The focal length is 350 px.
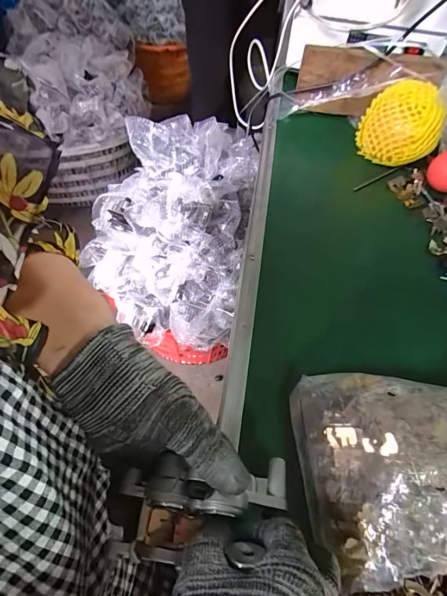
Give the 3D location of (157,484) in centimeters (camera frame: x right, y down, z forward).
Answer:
(-4.1, 11.6, 21.1)

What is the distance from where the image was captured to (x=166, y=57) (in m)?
1.76

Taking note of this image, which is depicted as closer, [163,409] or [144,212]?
[163,409]

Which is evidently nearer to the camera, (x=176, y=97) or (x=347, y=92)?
(x=347, y=92)

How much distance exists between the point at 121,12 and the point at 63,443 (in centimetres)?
209.7

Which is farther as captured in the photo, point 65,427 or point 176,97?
point 176,97

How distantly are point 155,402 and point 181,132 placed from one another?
76.3cm

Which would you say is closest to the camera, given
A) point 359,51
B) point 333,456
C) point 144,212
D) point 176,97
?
point 333,456

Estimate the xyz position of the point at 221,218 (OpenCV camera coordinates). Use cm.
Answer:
(-0.4, -16.2, 73.7)

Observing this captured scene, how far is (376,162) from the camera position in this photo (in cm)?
51.0

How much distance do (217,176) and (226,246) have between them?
154 millimetres

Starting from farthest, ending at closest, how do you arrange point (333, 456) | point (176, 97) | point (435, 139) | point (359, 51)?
point (176, 97)
point (359, 51)
point (435, 139)
point (333, 456)

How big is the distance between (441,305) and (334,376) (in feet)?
0.60

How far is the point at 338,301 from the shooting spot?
45.6 cm

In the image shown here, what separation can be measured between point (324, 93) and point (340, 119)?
60 millimetres

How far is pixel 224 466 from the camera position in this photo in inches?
7.77

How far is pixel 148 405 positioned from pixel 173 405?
0.01 meters

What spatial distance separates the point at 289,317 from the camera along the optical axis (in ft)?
1.55

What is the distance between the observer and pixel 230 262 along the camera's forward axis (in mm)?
772

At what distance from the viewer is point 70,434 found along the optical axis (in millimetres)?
222

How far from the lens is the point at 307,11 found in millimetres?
562

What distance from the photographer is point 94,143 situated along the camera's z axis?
125.2cm

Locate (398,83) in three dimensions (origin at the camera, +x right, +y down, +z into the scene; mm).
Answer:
(229, -278, 484)
